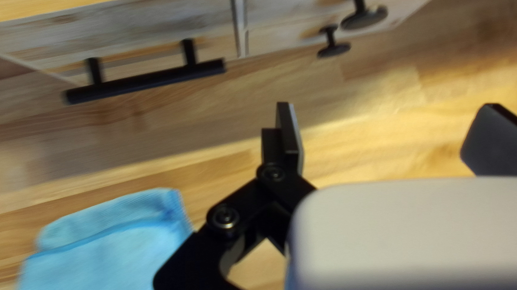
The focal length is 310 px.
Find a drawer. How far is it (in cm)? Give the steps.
Position in the image: (128, 31)
Edges: (7, 58), (232, 20)
Size in pixels = √((232 − 7)² + (58 − 20)²) = 228 px
Real size ≈ 15.7 cm
Depth = focal length × real size ÷ size in pixels = 310 × 15.7 ÷ 228 = 21.3 cm
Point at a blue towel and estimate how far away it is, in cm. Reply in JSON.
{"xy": [106, 246], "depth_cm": 27.4}
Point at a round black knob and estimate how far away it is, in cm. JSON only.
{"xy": [334, 49], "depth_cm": 30.1}
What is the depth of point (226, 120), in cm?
33.1
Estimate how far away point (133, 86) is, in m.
0.244
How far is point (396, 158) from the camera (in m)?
0.328
